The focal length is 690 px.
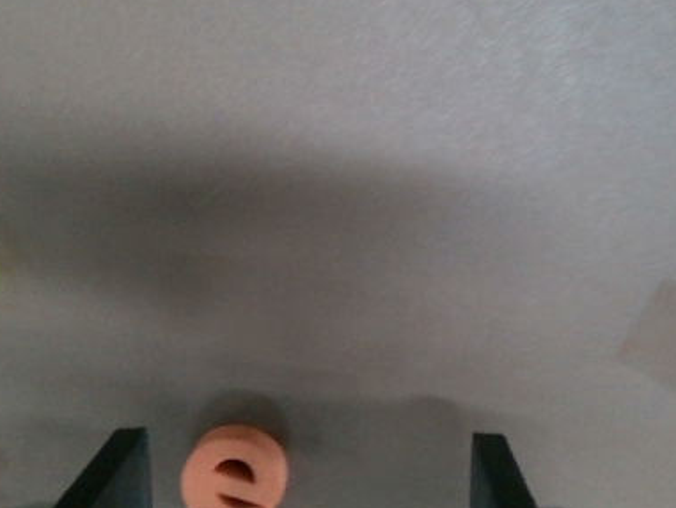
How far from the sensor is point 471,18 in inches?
6.35

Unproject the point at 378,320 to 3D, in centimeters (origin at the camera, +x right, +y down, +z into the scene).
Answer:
(1.0, 1.7, 17.6)

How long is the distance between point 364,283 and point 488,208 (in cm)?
3.6

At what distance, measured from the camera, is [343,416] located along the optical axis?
0.181m

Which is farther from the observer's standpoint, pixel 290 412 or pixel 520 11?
pixel 290 412

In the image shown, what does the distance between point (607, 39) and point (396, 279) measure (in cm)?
7.8

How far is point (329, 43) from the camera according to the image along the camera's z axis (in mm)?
164

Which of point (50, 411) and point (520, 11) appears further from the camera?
point (50, 411)

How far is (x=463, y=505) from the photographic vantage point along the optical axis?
0.185m

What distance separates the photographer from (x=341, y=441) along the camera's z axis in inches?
7.19

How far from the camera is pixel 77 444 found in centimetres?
18.6

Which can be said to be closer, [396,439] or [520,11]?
[520,11]

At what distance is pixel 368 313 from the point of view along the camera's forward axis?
17.6cm

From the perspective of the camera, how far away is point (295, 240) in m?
0.173

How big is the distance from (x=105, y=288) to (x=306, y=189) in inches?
2.26

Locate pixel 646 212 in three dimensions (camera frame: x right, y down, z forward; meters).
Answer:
(0.077, -0.010, 0.168)

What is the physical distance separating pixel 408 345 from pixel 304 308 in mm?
28

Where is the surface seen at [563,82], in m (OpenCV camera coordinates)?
(0.055, -0.042, 0.163)

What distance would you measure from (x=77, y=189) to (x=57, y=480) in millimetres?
78

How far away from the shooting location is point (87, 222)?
17.5 centimetres

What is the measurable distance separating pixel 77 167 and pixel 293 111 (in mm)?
56
